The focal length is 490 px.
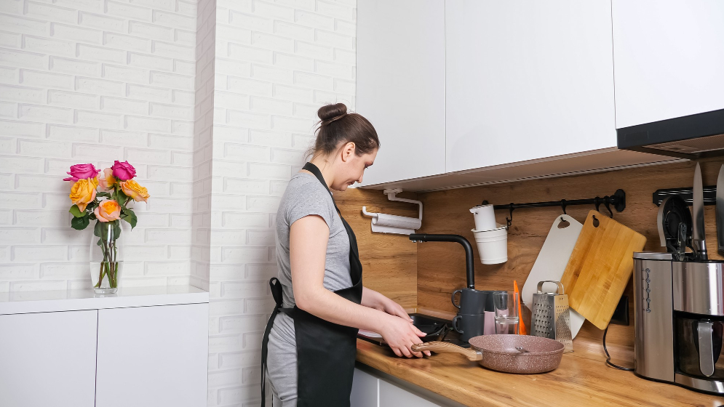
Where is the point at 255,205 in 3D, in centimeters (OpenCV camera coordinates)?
(-42, 1, 197)

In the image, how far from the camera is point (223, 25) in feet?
6.35

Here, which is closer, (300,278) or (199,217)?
(300,278)

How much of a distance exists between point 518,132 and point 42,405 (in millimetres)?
1716

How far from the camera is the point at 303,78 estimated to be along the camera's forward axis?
211 cm

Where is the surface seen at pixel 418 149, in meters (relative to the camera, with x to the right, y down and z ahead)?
(0.21, -0.20, 1.79)

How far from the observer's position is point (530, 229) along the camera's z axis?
1.80m

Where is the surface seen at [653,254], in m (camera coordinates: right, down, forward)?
(0.75, 0.13, 1.27)

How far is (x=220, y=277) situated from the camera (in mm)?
1889

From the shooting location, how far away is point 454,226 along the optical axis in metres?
2.13

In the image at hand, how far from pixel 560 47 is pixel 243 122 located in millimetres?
1196

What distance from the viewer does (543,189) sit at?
1757 millimetres

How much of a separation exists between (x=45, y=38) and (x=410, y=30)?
1425 millimetres

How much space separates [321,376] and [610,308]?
89 cm

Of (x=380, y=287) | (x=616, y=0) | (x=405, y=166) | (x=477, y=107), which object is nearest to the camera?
(x=616, y=0)

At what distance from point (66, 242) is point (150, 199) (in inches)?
13.8

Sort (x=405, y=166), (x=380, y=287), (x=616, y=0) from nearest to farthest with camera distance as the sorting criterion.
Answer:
(x=616, y=0)
(x=405, y=166)
(x=380, y=287)

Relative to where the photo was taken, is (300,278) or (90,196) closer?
(300,278)

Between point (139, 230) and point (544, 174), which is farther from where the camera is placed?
point (139, 230)

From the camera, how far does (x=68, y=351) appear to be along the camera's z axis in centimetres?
163

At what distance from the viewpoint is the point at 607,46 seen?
118 centimetres

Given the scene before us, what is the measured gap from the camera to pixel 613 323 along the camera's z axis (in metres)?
1.51

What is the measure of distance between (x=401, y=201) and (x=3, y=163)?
5.26 feet
